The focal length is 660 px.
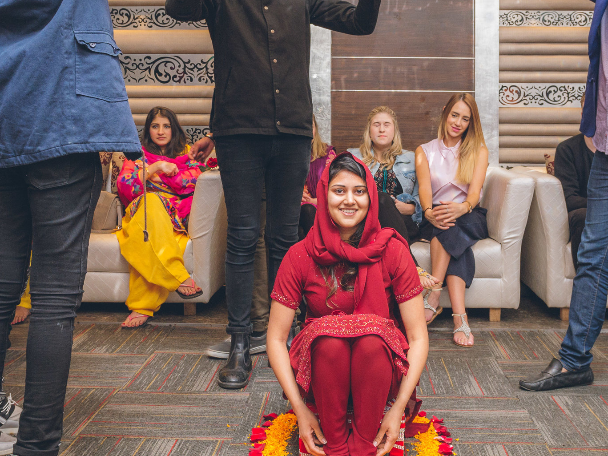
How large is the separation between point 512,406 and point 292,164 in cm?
117

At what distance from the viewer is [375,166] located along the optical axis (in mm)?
3624

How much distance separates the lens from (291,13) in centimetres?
253

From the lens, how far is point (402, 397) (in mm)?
1780

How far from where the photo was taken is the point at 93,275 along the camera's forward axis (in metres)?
3.51

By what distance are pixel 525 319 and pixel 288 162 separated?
5.51ft

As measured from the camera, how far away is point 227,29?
2.48 meters

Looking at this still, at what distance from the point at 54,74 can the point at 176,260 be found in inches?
78.8

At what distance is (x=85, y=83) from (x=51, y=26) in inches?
5.3

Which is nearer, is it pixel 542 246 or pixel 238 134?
pixel 238 134

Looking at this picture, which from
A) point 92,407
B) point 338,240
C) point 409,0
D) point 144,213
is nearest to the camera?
point 338,240

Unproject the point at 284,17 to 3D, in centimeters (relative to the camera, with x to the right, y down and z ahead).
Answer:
(-7, -81, 251)

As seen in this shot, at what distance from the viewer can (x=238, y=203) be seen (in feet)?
8.25

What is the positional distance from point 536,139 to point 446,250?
1.54 m

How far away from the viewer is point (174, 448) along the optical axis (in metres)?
1.97

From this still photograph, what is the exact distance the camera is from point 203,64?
4344 millimetres

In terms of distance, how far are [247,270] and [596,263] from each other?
4.24 feet

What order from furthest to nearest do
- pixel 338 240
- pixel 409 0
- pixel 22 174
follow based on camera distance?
1. pixel 409 0
2. pixel 338 240
3. pixel 22 174

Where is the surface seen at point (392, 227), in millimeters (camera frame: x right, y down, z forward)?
(315, -2, 2343)

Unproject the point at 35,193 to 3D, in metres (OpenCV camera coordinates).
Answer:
(-0.60, -0.08, 1.48)

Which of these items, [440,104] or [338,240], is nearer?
[338,240]

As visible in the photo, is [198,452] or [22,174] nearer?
[22,174]

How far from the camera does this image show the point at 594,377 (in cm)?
258
